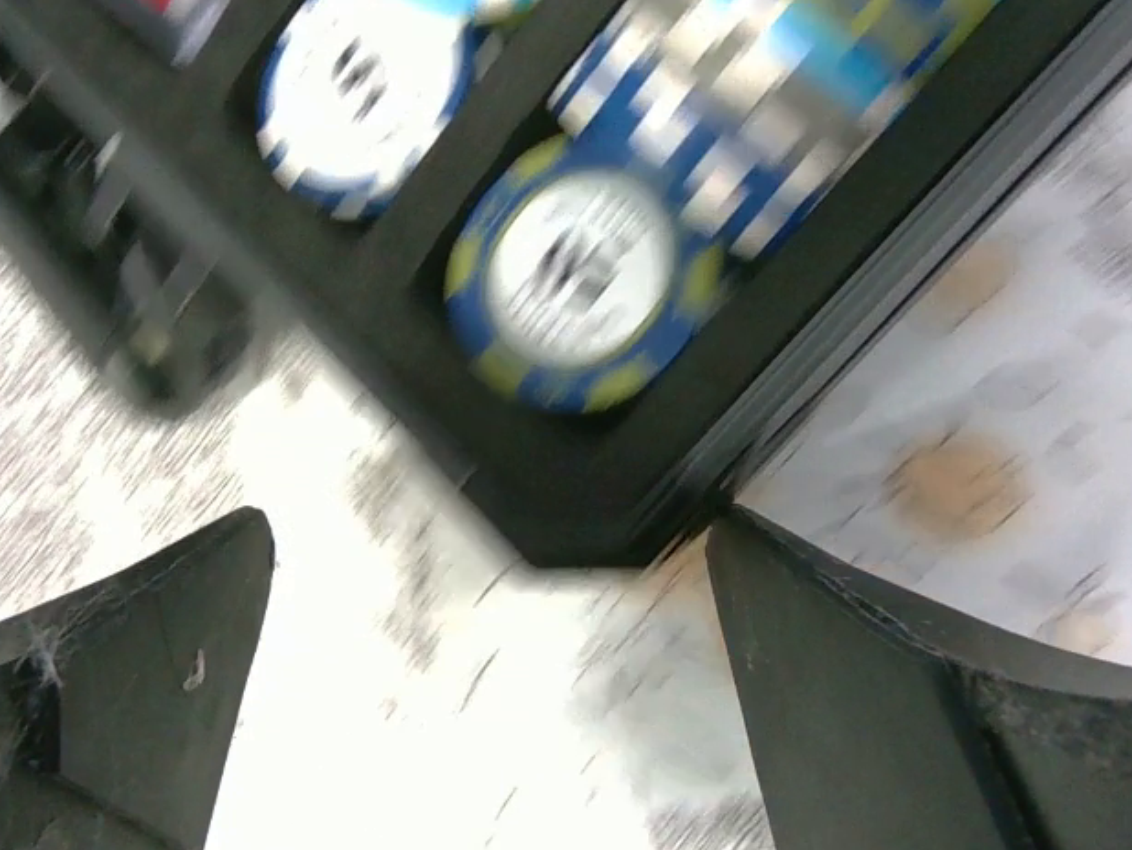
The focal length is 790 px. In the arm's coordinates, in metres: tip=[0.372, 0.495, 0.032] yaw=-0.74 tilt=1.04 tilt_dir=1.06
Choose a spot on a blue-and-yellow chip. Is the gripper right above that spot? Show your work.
Blue-and-yellow chip: pixel (570, 272)
Spot straight below the gripper: (522, 524)
Gap right in the picture ≈ 0.026 m
Gap up in the picture ≈ 0.036 m
Picture right, in the arm's axes = (cos(yaw), sin(yaw)) = (cos(-0.74), sin(-0.74)) = (0.738, -0.674)
Picture up, in the arm's axes = (-sin(yaw), cos(yaw)) = (0.674, 0.738)
Move = gap right × picture right + gap up × picture up = 0.026 × (0.738, -0.674) + 0.036 × (0.674, 0.738) = (0.043, 0.009) m
Target = tip + move = (0.372, 0.495) + (0.043, 0.009) = (0.415, 0.504) m
Distance to move = √(0.043² + 0.009²) = 0.044 m
Lined up (within 0.02 m)? 0.044 ≥ 0.02, so no
